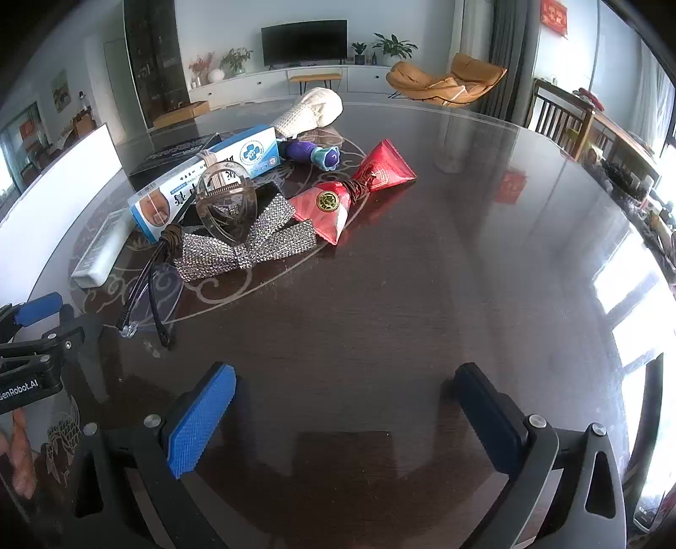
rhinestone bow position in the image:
(249, 249)
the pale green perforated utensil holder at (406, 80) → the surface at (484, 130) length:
Can't see any pale green perforated utensil holder
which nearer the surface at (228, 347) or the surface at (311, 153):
The surface at (228, 347)
